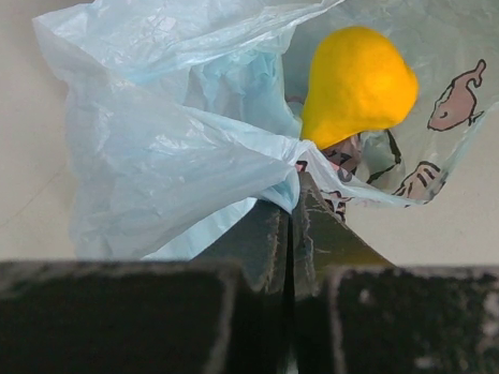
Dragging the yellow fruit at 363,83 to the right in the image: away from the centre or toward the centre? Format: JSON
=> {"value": "away from the centre"}
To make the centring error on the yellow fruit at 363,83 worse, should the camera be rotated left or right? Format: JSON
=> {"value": "left"}
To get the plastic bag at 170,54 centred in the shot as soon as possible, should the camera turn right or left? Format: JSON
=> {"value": "left"}
